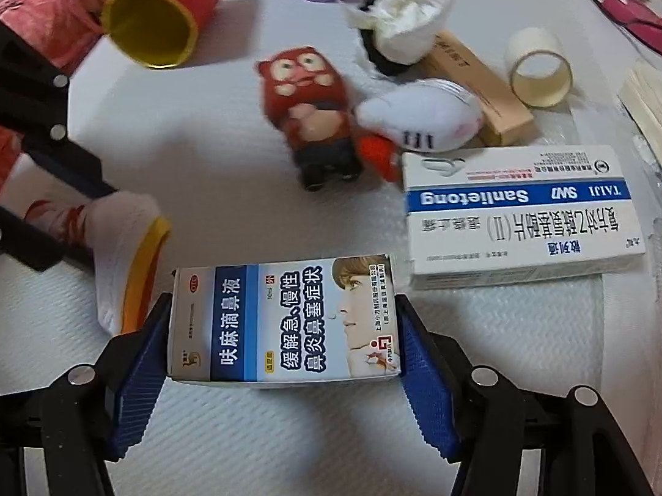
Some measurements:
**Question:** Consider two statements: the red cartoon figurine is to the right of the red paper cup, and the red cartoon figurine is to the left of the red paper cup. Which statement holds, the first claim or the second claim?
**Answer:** the first claim

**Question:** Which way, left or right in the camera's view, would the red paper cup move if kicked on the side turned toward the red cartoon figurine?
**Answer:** left

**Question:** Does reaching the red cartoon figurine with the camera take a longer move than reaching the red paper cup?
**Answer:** no

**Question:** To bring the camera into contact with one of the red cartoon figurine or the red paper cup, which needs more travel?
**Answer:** the red paper cup

